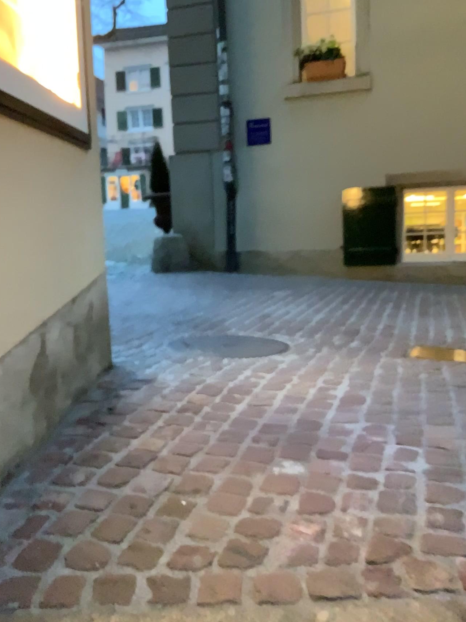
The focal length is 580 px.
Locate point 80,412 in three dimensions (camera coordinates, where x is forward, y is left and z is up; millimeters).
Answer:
(2131, 553, -368)

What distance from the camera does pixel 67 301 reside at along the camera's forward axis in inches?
85.7

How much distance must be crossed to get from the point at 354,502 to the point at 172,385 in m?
1.16

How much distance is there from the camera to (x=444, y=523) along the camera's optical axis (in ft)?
4.54

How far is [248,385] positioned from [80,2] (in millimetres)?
1720

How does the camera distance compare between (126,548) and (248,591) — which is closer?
(248,591)

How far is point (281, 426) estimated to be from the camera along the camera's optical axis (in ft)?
6.67

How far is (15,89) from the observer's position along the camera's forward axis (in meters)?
1.61

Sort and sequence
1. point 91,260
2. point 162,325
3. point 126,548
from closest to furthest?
1. point 126,548
2. point 91,260
3. point 162,325

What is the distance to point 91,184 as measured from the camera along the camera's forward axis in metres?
2.48

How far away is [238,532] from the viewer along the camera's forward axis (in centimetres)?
139

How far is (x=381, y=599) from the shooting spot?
115 centimetres

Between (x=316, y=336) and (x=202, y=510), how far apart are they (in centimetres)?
220

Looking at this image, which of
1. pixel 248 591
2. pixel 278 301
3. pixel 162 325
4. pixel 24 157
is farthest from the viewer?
pixel 278 301

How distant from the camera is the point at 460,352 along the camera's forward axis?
3131 millimetres

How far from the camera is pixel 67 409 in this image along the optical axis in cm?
213

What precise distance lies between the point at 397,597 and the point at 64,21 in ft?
7.26

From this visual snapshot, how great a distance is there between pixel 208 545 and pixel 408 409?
3.61 ft

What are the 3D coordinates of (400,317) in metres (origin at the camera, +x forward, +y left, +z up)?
(4.22, -1.22, -0.05)

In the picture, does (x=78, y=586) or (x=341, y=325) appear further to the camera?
(x=341, y=325)

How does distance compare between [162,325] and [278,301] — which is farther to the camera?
[278,301]

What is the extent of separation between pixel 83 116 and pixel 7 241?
85cm

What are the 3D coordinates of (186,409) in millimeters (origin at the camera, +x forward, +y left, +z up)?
(2197, 174, -370)
